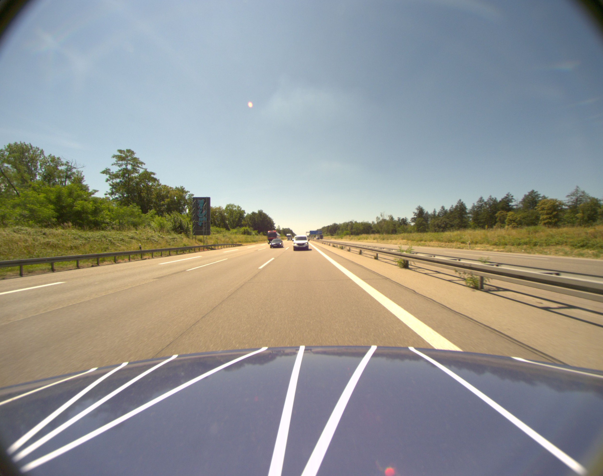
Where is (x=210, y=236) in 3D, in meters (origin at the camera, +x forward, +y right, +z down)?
(41.11, -17.89, -0.83)

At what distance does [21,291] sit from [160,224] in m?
25.0

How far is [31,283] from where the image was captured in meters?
9.31

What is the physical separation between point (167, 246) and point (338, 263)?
72.5 ft

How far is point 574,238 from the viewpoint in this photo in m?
21.1

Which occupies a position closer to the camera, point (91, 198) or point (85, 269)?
point (85, 269)

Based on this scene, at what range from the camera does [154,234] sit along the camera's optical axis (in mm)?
26381

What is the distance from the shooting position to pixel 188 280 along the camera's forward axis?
8.87 m

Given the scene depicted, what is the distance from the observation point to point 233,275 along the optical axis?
962cm

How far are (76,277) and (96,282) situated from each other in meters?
2.89

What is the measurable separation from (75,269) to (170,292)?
1184 centimetres

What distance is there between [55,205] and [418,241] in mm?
55350

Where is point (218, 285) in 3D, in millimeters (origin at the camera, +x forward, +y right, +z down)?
(7737, -3077, 1637)

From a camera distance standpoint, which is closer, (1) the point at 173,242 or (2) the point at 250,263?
(2) the point at 250,263

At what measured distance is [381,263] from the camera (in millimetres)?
12433

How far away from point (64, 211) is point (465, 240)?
167ft

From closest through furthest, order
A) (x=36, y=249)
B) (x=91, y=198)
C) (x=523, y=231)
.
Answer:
1. (x=36, y=249)
2. (x=91, y=198)
3. (x=523, y=231)

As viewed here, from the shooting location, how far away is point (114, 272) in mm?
11997

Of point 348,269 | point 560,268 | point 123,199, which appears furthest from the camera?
point 123,199

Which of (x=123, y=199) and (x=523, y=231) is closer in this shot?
(x=523, y=231)

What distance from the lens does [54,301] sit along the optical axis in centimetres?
626

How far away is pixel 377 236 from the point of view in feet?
242

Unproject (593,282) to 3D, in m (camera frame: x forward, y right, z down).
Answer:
(7.67, 10.53, 1.54)
